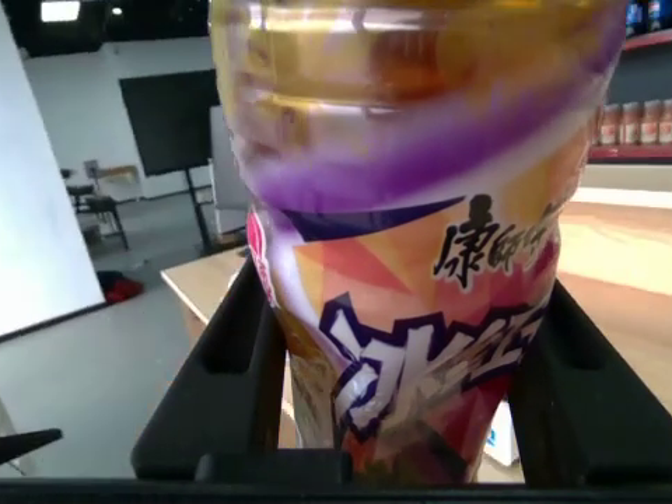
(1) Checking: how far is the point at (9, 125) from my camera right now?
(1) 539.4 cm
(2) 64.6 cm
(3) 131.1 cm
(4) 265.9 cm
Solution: (4) 265.9 cm
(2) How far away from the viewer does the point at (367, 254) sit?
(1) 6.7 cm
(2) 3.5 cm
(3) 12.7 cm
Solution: (1) 6.7 cm
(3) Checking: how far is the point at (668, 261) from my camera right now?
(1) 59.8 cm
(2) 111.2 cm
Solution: (1) 59.8 cm
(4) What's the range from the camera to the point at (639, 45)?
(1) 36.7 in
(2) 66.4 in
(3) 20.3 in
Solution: (2) 66.4 in
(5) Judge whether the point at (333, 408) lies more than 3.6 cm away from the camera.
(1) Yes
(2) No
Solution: (1) Yes
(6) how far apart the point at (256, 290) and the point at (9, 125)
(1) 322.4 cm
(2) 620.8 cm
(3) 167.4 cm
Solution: (1) 322.4 cm
